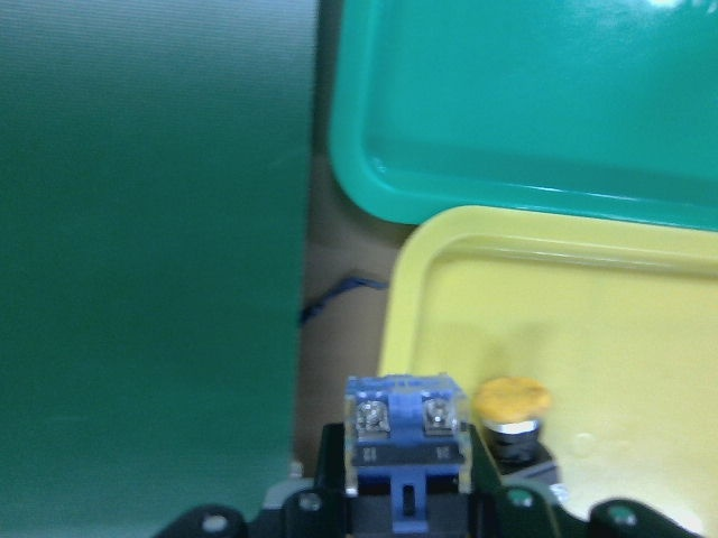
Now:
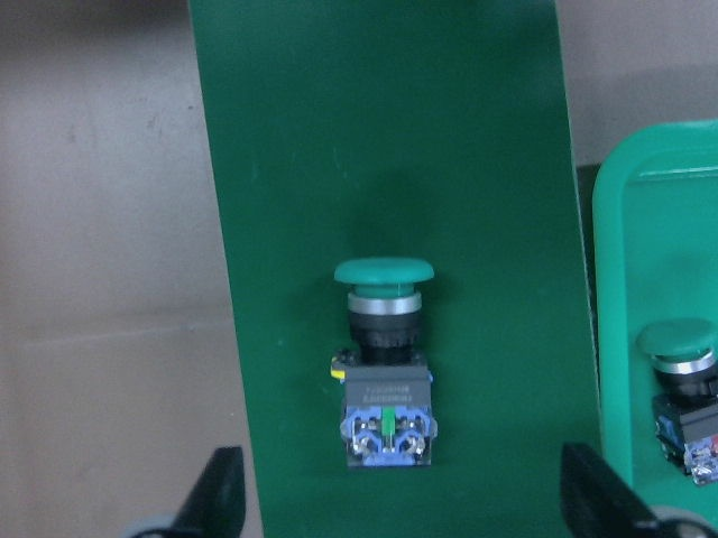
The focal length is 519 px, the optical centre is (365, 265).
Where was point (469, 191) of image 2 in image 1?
out of view
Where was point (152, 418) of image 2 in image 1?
out of view
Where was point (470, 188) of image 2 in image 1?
out of view
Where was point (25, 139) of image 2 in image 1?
out of view
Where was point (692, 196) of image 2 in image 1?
out of view
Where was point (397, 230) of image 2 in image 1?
out of view
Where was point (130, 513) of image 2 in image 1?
out of view
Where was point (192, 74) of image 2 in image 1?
out of view
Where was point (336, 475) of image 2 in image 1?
out of view
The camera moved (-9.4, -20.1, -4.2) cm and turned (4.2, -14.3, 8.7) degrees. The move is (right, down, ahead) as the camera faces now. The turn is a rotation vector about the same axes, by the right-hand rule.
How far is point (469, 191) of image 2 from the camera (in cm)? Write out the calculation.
Same point in image 1: out of view, so can't triangulate
Estimated depth ~ 21.1 cm
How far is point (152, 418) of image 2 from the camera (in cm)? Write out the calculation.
Same point in image 1: out of view, so can't triangulate
Estimated depth ~ 29.5 cm
